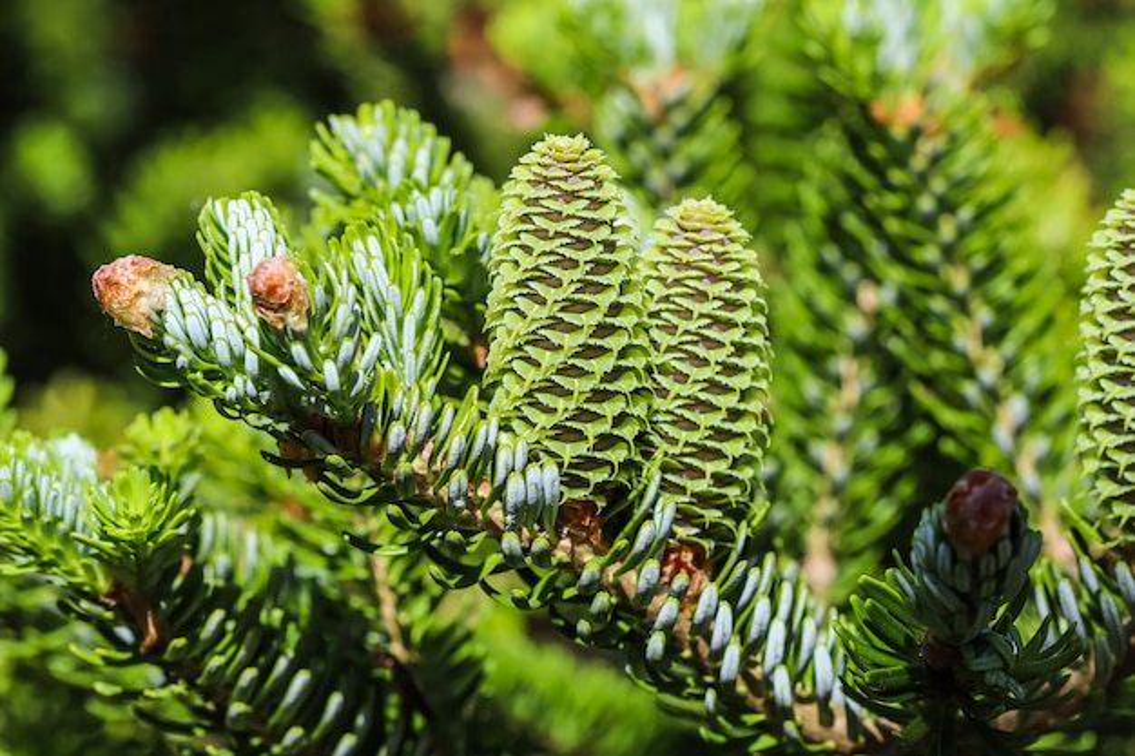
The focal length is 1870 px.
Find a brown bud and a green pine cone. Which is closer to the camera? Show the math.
Brown bud: at (978, 512), depth ≈ 27.3 cm
Green pine cone: at (568, 318), depth ≈ 30.5 cm
Compare the depths: 27.3 < 30.5
Closer: brown bud
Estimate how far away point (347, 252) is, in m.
0.308
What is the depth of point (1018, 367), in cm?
40.7
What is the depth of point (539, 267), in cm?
30.6
